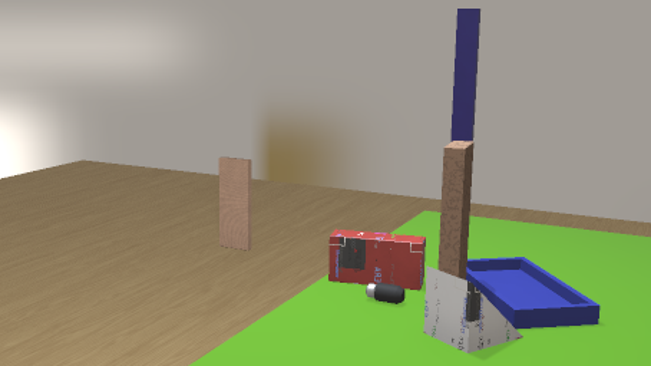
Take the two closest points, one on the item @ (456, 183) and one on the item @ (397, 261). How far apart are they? approx. 34 mm
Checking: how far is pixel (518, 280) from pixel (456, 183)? approx. 215 mm
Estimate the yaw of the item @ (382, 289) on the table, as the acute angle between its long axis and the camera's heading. approx. 66 degrees
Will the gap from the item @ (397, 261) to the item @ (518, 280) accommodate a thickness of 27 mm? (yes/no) yes
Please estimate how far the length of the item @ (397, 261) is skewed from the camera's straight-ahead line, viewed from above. approx. 76 degrees
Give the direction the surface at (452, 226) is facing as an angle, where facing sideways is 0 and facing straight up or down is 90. approx. 1 degree
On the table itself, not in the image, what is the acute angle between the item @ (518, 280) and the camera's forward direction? approx. 13 degrees
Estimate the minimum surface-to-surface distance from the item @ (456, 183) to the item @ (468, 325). approx. 33 mm
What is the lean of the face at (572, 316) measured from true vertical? approx. 0 degrees
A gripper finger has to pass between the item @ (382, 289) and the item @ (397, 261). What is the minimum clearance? approx. 44 mm
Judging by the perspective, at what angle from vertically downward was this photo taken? approx. 79 degrees
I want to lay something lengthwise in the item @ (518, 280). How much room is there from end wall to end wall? approx. 188 mm
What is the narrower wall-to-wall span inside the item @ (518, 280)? approx. 92 mm
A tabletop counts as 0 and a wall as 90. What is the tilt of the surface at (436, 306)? approx. 90 degrees
